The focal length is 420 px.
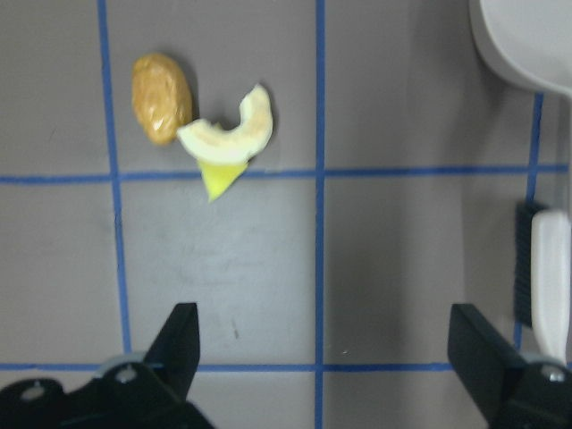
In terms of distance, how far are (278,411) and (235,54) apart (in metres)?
0.433

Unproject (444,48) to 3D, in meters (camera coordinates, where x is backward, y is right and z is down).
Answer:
(-0.453, 0.164, -0.179)

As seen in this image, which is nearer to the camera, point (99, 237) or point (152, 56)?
point (152, 56)

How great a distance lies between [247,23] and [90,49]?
0.177 meters

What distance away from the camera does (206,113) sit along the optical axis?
0.471 m

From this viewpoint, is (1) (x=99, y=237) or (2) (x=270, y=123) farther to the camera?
(1) (x=99, y=237)

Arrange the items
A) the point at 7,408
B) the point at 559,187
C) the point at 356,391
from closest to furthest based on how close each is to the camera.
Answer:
the point at 7,408
the point at 559,187
the point at 356,391

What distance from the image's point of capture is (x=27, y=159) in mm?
485

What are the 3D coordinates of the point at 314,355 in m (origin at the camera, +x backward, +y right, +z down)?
(-0.514, 0.025, 0.175)

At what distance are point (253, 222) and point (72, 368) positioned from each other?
0.978 feet

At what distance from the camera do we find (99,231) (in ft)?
1.628

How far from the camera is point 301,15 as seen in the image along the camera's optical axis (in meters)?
0.452

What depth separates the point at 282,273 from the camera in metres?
0.498

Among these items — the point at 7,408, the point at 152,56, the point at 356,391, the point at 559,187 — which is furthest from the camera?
the point at 356,391

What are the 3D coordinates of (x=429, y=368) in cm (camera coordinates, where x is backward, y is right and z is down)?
(-51.3, 16.7, 19.1)

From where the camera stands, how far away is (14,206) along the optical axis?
0.494 m

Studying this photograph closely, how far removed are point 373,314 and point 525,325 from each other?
0.179 m

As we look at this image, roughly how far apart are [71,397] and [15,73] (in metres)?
0.500

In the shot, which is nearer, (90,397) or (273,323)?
(90,397)

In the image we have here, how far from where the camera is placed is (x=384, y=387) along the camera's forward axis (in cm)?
51.8

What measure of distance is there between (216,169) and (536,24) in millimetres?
375

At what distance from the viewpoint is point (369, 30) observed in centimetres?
45.2

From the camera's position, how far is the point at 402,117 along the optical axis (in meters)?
0.466
